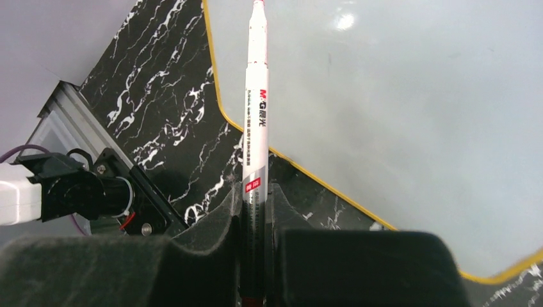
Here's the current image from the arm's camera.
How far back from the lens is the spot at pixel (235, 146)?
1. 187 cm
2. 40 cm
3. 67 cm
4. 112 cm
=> 2
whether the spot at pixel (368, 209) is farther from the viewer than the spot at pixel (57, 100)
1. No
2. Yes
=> 1
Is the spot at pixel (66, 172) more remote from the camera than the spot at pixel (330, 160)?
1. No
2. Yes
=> 2
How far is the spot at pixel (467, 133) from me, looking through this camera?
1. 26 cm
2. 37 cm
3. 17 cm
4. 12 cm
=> 3
